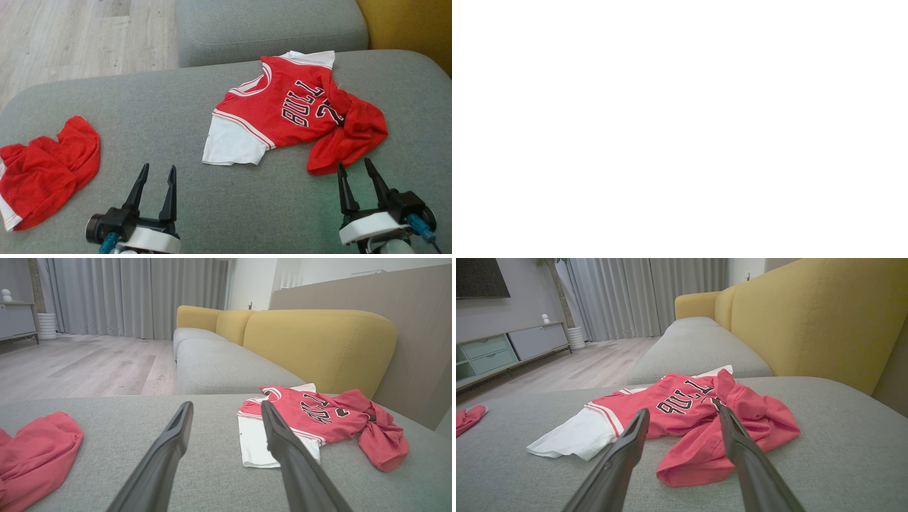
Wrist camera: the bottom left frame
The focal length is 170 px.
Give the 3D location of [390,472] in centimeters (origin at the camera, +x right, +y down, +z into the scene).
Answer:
(26.2, 12.6, 26.1)

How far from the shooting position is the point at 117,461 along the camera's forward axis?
0.217 meters

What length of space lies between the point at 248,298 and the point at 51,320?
2718 millimetres

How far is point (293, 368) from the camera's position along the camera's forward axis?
0.959 metres

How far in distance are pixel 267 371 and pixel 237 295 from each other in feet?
7.905

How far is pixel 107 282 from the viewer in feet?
9.206

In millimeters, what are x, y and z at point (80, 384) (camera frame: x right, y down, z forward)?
(-1057, -58, 1217)

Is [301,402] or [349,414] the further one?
[301,402]

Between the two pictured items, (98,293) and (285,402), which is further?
(98,293)

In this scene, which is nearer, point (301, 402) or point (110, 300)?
point (301, 402)

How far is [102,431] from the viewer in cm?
26.6

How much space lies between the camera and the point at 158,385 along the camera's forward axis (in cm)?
137.6

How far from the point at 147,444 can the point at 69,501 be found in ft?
0.333

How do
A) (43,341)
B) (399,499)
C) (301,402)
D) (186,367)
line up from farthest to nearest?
(43,341) > (186,367) > (301,402) > (399,499)

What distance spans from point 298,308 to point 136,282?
112.99 inches

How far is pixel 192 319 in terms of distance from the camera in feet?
8.498

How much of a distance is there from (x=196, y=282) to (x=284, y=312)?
2680 mm

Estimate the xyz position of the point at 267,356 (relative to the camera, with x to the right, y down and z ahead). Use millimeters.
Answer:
(297, -261, 1230)

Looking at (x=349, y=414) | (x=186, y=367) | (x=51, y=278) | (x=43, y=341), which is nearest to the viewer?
(x=349, y=414)

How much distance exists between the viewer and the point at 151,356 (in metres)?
2.098

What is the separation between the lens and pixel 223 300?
3411 millimetres

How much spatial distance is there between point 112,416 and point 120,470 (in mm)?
136

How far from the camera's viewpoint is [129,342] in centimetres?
276.4
